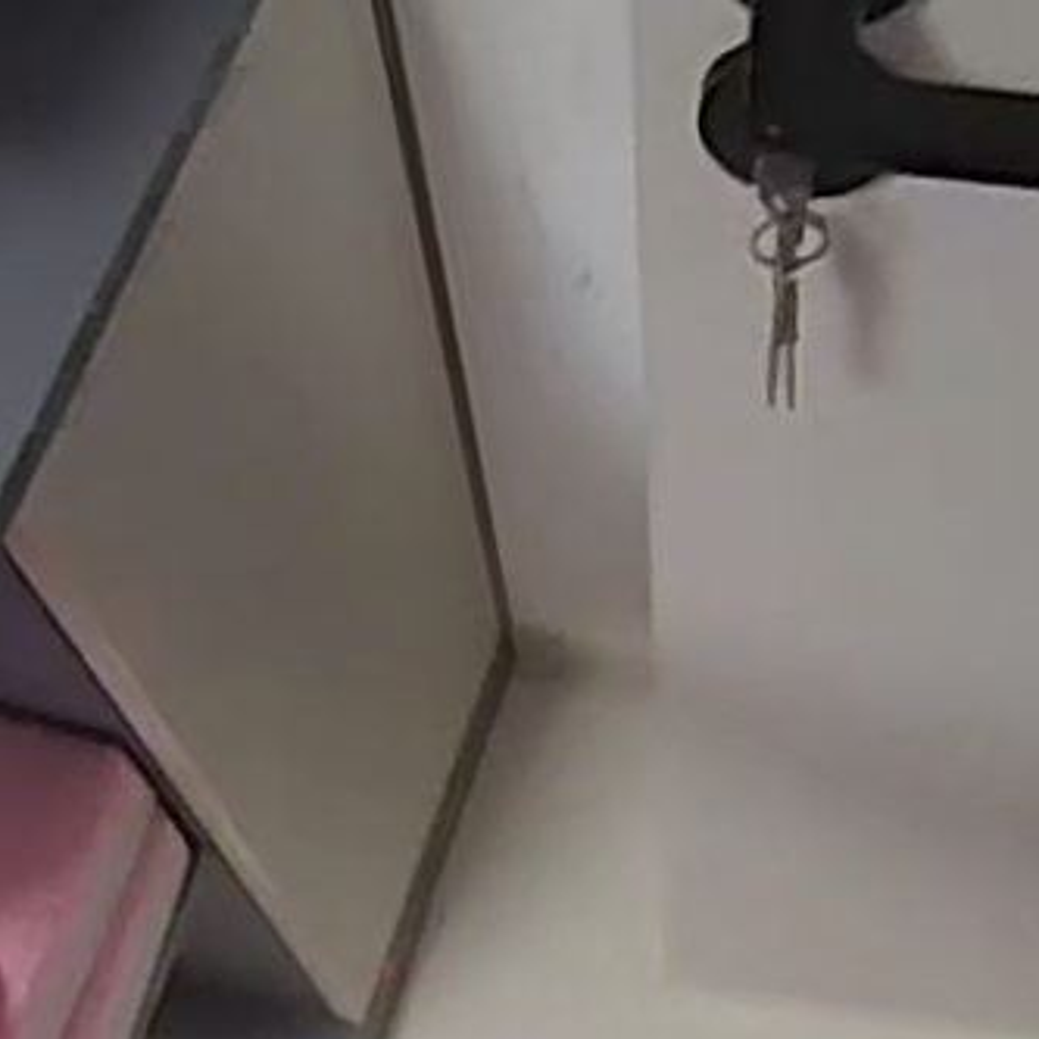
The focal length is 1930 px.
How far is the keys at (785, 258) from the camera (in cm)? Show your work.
Edges: (795, 156), (774, 409)
Real size ≈ 6.9 cm
Apparent size = √((795 - 774)² + (409 - 156)²) = 254 px
Depth = focal length · real size / apparent size = 1930 · 6.9 / 254 = 52.4 cm
